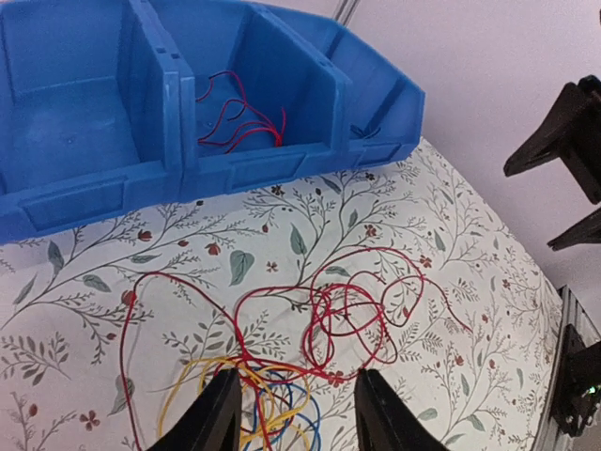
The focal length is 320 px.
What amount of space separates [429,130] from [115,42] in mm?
563

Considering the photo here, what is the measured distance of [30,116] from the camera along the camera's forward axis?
0.24 meters

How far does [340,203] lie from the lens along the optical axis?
1.113ft

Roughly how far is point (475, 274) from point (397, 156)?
0.597 feet

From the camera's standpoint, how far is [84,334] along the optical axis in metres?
0.17

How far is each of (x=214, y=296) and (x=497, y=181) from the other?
1.799 feet

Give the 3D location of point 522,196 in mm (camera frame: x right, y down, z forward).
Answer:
(421, -46, 497)

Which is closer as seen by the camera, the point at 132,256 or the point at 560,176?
the point at 132,256

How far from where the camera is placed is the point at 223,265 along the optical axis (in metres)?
0.24

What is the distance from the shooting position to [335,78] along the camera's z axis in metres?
0.27

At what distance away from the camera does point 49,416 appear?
0.13m

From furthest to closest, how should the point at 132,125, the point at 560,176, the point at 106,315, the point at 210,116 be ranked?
the point at 560,176 > the point at 210,116 > the point at 132,125 > the point at 106,315

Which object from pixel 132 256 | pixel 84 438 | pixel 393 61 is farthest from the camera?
pixel 393 61

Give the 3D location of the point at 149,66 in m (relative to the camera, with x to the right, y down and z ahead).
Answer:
(-0.104, -0.109, 0.192)

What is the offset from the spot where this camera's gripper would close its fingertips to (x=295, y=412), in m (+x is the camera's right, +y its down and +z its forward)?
(-0.002, 0.078, 0.099)

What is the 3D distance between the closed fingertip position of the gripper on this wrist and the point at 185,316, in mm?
138

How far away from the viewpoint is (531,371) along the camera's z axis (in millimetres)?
298

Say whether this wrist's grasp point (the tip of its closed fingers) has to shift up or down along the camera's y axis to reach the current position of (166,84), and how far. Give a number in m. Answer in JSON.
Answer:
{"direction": "up", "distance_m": 0.136}

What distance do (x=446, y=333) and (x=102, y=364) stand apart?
0.30m

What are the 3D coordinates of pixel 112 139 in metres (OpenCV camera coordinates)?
(-0.175, -0.077, 0.262)

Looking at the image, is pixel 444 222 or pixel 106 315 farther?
pixel 444 222

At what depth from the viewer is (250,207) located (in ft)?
0.95

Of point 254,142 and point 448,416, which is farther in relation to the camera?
point 254,142

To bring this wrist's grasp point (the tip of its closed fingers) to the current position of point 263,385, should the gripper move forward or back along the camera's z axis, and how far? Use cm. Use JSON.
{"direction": "forward", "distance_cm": 10.3}

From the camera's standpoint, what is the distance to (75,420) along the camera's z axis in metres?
0.13

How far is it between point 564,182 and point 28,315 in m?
0.72
